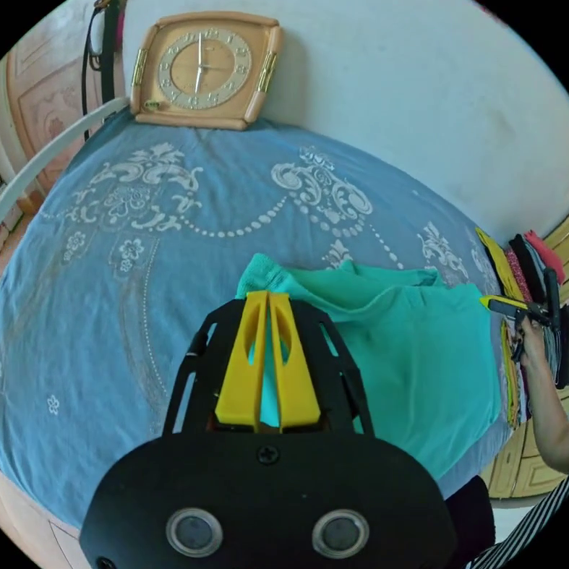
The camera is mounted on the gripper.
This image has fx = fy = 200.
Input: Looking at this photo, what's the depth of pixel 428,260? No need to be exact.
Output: Roughly 19 in.
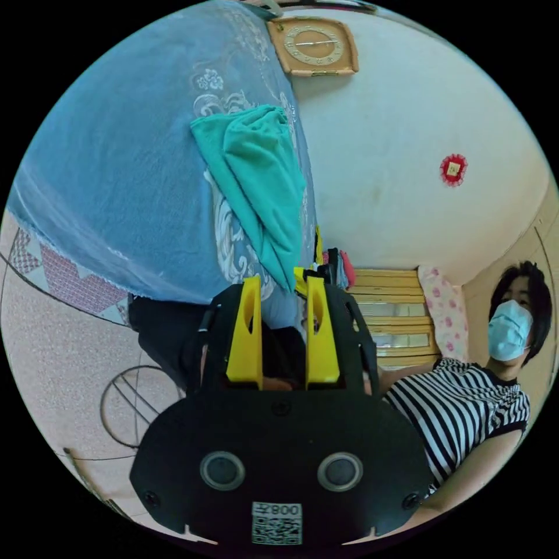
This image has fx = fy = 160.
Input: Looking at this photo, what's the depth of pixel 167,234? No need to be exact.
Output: Roughly 5 in.
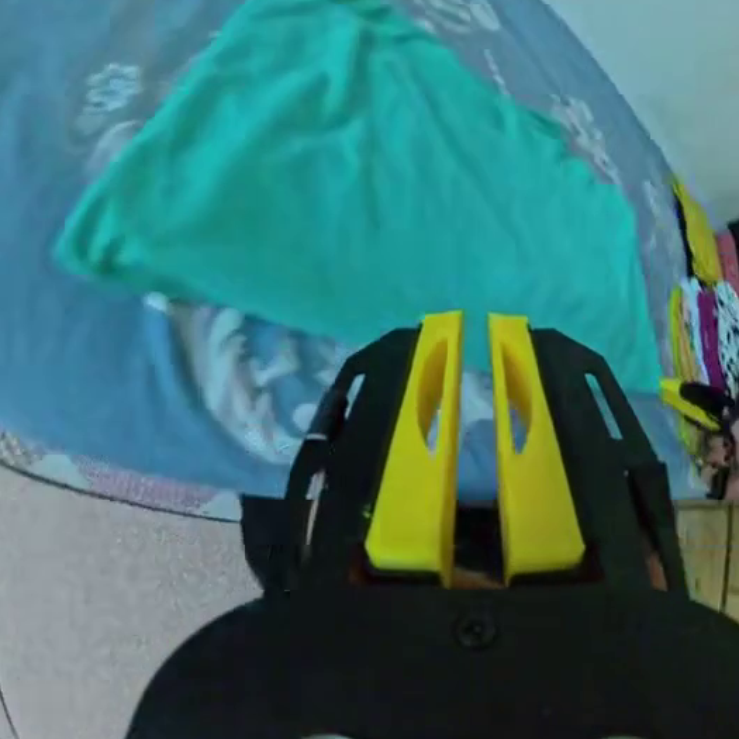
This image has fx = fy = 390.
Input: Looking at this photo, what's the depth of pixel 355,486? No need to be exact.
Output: Roughly 3 in.
